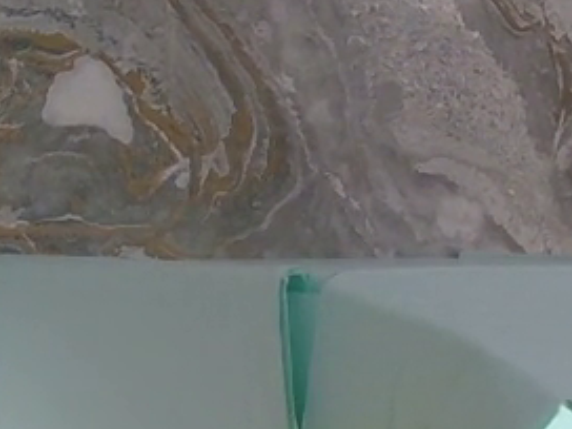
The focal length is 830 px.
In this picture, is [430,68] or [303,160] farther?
[430,68]

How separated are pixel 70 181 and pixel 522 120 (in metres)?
0.175

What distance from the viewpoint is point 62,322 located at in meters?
0.157

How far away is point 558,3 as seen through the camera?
31.6cm

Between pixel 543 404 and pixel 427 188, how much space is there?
18.9 centimetres

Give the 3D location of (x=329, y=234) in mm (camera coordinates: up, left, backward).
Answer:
(-6, -13, -241)

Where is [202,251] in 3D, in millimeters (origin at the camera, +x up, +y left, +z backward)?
(-9, 20, -215)

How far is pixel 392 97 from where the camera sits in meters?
0.258

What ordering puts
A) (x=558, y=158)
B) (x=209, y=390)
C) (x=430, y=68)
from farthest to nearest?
(x=558, y=158), (x=430, y=68), (x=209, y=390)

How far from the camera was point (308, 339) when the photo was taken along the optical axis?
11.1cm

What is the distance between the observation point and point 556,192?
0.314 metres

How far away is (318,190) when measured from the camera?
23.9 cm

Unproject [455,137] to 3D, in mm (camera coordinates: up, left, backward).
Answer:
(26, -58, -276)

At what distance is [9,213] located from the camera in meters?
0.186

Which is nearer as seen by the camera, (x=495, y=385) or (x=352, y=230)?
(x=495, y=385)

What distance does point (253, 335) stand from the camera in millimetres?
118

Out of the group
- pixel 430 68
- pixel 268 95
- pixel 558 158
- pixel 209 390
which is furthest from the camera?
pixel 558 158

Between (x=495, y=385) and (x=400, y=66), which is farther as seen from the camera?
(x=400, y=66)

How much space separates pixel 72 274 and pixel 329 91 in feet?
0.364

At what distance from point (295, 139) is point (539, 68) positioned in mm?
125

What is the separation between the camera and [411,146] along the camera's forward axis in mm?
263

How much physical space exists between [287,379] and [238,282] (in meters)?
0.015

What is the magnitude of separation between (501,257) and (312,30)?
0.111 meters
